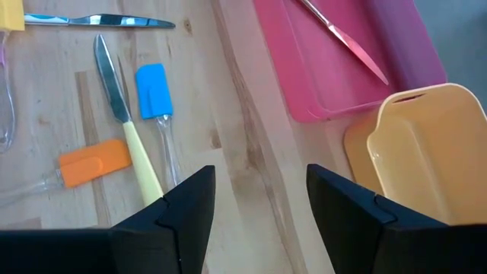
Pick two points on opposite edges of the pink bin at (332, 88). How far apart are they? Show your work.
Actual size ≈ 19.8 cm
Opposite edges: (275, 66), (420, 19)
Size in the image = √((420 - 275)² + (66 - 19)²) = 152 px
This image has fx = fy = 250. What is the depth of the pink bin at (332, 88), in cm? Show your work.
Depth = focal length · actual size / size in the image = 250 · 19.8 / 152 = 32.6 cm
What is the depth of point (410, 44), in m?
0.323
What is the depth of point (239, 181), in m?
0.267
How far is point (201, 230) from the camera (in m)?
0.081
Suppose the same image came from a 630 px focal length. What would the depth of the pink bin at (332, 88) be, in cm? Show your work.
Depth = focal length · actual size / size in the image = 630 · 19.8 / 152 = 82.1 cm
